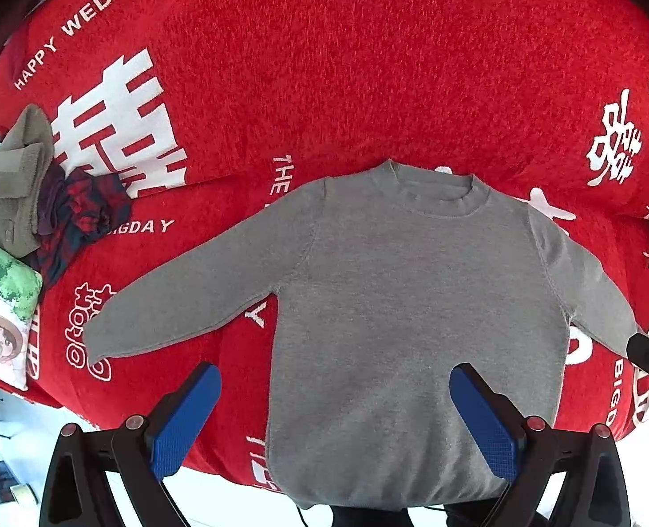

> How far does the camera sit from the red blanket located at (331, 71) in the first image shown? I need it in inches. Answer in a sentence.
The red blanket located at (331, 71) in the first image shown sits about 10.8 inches away.
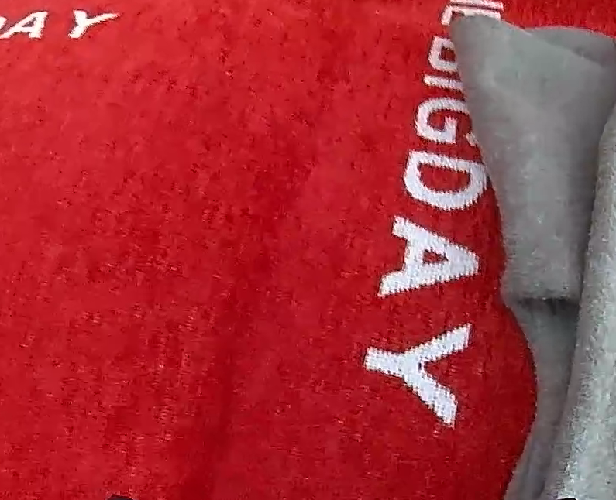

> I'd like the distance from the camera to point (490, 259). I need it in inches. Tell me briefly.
Approximately 7.0 inches.
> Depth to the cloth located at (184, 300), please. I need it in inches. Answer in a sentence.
I'd estimate 7.2 inches.
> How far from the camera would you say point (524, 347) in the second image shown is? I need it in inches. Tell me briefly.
6.4 inches.
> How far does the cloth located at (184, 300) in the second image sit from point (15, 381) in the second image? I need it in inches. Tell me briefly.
About 3.1 inches.
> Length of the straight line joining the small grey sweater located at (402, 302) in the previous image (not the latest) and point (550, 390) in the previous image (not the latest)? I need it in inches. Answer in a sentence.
That's roughly 10.4 inches.
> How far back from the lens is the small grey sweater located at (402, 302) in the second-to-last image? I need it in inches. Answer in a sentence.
I'd estimate 13.0 inches.
